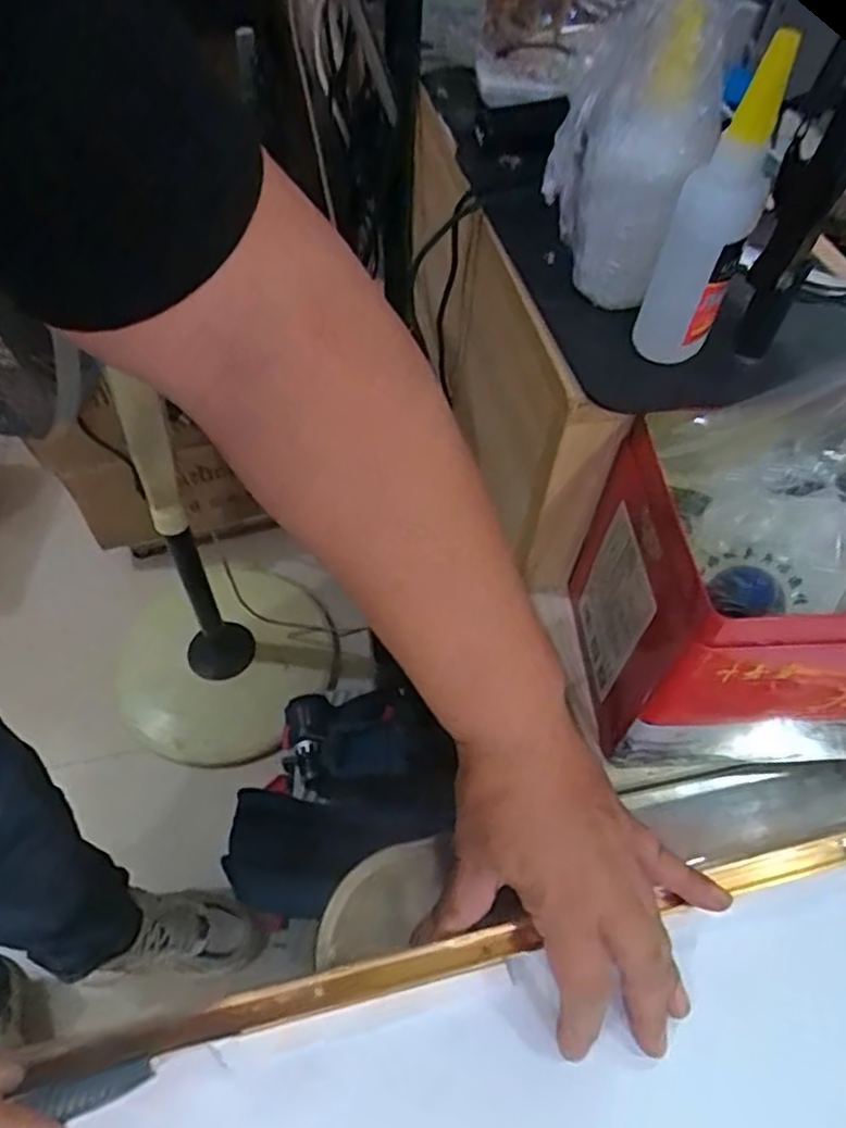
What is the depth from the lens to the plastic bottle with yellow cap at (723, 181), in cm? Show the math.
Opposite edges: (797, 29), (652, 361)
True size across the line of sight ≈ 17.1 cm
Size in pixels = √((797 − 652)² + (361 − 29)²) = 362 px
Focal length ≈ 700 px
Distance = focal length × true size ÷ size in pixels = 700 × 17.1 ÷ 362 = 33.1 cm
